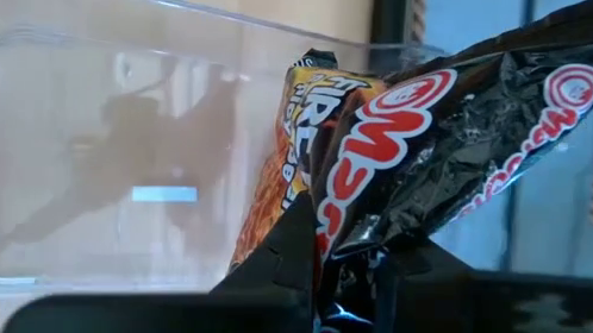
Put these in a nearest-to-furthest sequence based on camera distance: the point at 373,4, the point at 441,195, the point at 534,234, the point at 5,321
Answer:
the point at 441,195
the point at 5,321
the point at 373,4
the point at 534,234

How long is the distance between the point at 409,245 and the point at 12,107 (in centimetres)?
22.1

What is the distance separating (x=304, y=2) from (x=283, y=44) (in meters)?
0.033

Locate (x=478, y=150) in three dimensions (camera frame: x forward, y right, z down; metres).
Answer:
(0.077, 0.035, -0.003)

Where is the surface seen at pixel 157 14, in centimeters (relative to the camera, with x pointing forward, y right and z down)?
(22.5, -8.3, -9.1)

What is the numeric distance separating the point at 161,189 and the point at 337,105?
6.63 inches

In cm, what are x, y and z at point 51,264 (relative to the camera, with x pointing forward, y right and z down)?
(21.7, -14.0, 5.6)

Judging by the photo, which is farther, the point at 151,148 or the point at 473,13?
the point at 473,13

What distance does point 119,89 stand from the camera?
0.221 m

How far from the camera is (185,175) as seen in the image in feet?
0.794

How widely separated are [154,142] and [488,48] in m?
0.197

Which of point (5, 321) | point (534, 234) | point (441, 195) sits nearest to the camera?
point (441, 195)

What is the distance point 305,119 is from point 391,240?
0.047 m

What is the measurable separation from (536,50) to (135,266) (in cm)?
23.1

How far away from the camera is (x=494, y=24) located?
33.0 centimetres

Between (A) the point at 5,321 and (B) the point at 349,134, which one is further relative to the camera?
(A) the point at 5,321

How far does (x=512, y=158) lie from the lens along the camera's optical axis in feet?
0.257

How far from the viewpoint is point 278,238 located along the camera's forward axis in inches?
3.08

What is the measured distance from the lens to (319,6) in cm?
26.6

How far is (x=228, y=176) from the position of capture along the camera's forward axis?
253mm

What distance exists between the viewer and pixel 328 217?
80 millimetres

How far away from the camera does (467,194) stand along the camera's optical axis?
77mm
